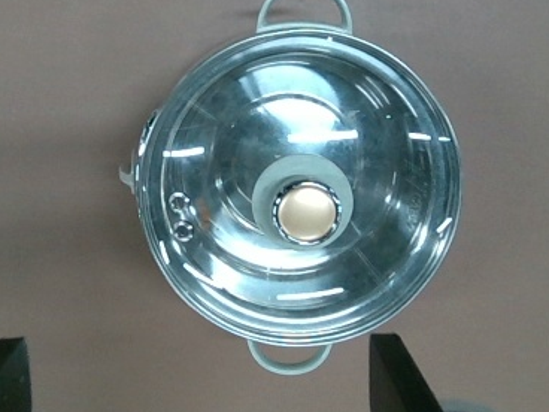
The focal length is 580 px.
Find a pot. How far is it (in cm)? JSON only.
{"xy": [291, 178], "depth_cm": 38.9}
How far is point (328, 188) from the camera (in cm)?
38.2
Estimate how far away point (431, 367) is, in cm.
59.1
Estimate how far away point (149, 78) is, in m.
0.55
